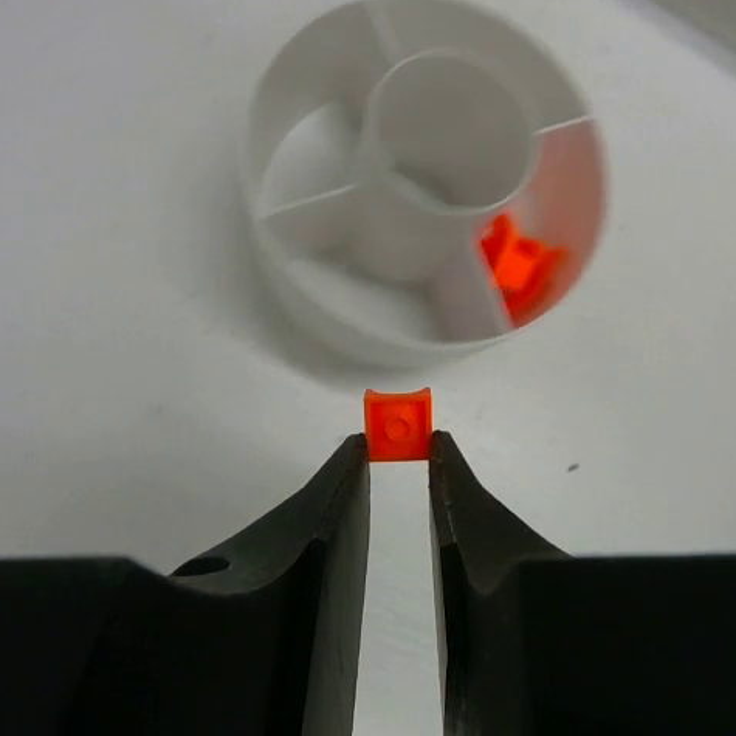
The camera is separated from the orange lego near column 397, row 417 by 140 millimeters.
